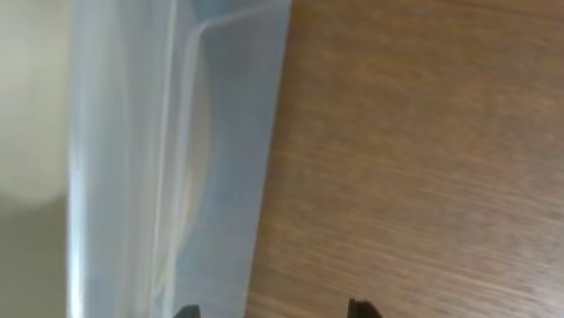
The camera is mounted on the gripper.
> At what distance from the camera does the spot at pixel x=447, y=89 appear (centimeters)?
17.7
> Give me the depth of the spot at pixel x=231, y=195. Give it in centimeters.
20.4
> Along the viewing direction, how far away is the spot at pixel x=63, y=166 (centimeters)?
22.3
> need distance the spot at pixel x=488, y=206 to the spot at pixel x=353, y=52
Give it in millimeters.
75
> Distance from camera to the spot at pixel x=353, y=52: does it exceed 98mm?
yes
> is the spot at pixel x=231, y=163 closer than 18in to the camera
yes
